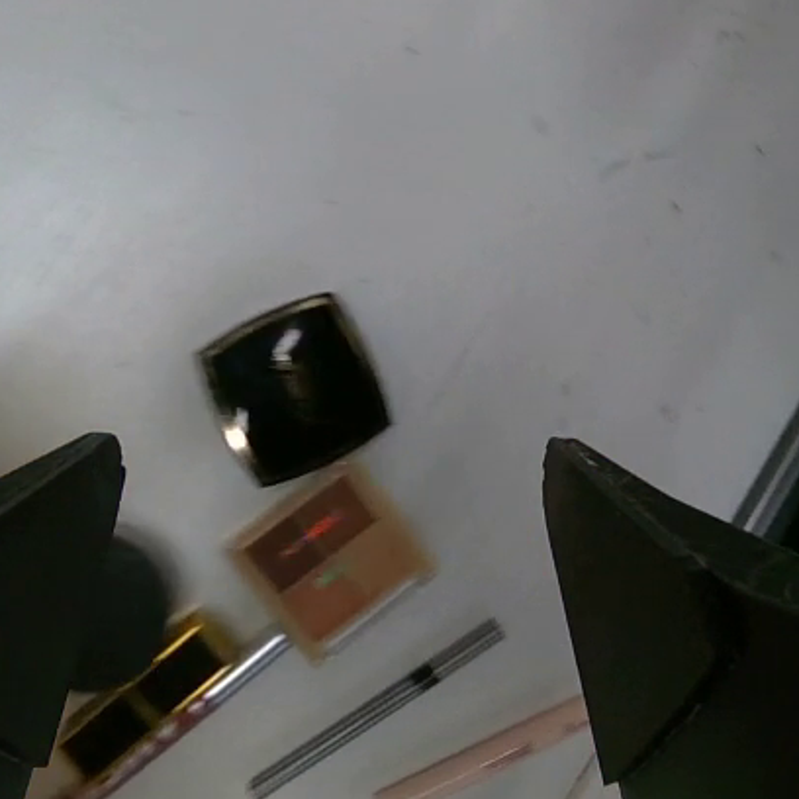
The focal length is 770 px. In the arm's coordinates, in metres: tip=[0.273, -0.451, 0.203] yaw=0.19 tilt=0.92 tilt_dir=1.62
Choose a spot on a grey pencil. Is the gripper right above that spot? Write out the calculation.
Grey pencil: pixel (375, 711)
Going straight down, the gripper lands at: (270, 417)
Gap right in the image ≈ 0.048 m
Gap up in the image ≈ -0.131 m
Image right, in the arm's axes = (cos(yaw), sin(yaw)) = (cos(0.19), sin(0.19)) = (0.982, 0.189)
Image up, in the arm's axes = (-sin(yaw), cos(yaw)) = (-0.189, 0.982)
Move = gap right · image right + gap up · image up = 0.048 · (0.982, 0.189) + (-0.131) · (-0.189, 0.982) = (0.072, -0.120) m
New position = tip + move = (0.273, -0.451) + (0.072, -0.120) = (0.345, -0.571) m
Distance to move = √(0.072² + (-0.120)²) = 0.140 m
Lined up (within 0.02 m)? 0.140 ≥ 0.02, so no
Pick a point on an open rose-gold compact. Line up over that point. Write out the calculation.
Open rose-gold compact: pixel (329, 561)
Going straight down, the gripper lands at: (270, 417)
Gap right in the image ≈ 0.026 m
Gap up in the image ≈ -0.062 m
Image right, in the arm's axes = (cos(yaw), sin(yaw)) = (cos(0.19), sin(0.19)) = (0.982, 0.189)
Image up, in the arm's axes = (-sin(yaw), cos(yaw)) = (-0.189, 0.982)
Move = gap right · image right + gap up · image up = 0.026 · (0.982, 0.189) + (-0.062) · (-0.189, 0.982) = (0.037, -0.056) m
New position = tip + move = (0.273, -0.451) + (0.037, -0.056) = (0.310, -0.507) m
Distance to move = √(0.037² + (-0.056)²) = 0.067 m
Lined up already (within 0.02 m)? 0.067 ≥ 0.02, so no
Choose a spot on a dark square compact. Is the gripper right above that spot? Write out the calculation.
Dark square compact: pixel (294, 386)
Going straight down, the gripper lands at: (270, 417)
Gap right in the image ≈ 0.010 m
Gap up in the image ≈ 0.012 m
Image right, in the arm's axes = (cos(yaw), sin(yaw)) = (cos(0.19), sin(0.19)) = (0.982, 0.189)
Image up, in the arm's axes = (-sin(yaw), cos(yaw)) = (-0.189, 0.982)
Move = gap right · image right + gap up · image up = 0.010 · (0.982, 0.189) + 0.012 · (-0.189, 0.982) = (0.008, 0.014) m
New position = tip + move = (0.273, -0.451) + (0.008, 0.014) = (0.281, -0.437) m
Distance to move = √(0.008² + 0.014²) = 0.016 m
Lined up (within 0.02 m)? 0.016 < 0.02, so yes
